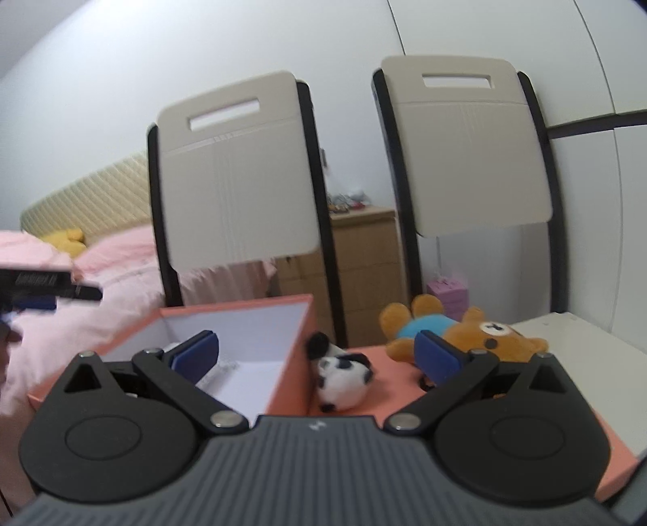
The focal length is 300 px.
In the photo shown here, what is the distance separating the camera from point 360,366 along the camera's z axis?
29.7cm

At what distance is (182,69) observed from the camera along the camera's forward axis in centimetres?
122.6

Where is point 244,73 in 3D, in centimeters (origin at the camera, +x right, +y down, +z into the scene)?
(-33.8, -89.9, 122.3)

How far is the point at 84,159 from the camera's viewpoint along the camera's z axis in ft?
4.368

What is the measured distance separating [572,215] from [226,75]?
58.06 inches

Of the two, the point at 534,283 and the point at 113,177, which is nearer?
the point at 534,283

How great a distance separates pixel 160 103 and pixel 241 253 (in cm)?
128.8

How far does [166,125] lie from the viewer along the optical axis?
1.649ft

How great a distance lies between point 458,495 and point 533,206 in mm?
564

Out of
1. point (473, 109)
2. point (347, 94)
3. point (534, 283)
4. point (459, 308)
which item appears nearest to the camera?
point (473, 109)

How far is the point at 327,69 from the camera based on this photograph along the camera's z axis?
120.3 centimetres

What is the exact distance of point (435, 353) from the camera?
0.103m

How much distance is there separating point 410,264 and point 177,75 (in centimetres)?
150.7

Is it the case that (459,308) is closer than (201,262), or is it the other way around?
(201,262)

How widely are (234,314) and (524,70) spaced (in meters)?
0.769

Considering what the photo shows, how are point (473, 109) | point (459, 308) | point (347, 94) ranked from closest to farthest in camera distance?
point (473, 109), point (459, 308), point (347, 94)

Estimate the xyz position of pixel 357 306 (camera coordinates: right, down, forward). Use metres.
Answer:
(0.137, 0.150, 0.974)

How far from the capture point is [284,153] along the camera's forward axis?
48.2 cm

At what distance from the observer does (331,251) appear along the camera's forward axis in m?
0.487

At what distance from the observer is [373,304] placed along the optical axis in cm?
97.1

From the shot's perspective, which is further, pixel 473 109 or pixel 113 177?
pixel 113 177

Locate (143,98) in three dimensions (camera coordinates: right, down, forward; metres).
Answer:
(-0.922, -0.872, 1.259)

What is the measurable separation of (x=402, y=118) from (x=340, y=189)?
0.872 metres
